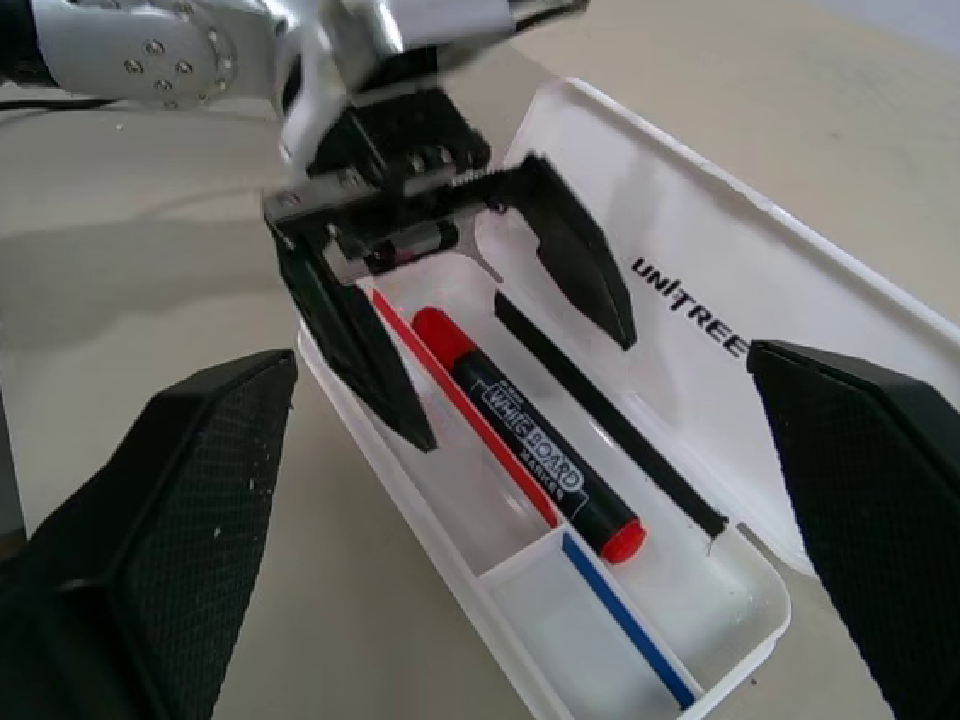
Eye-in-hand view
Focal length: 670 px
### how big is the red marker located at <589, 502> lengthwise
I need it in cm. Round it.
12 cm

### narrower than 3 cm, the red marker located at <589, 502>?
Yep

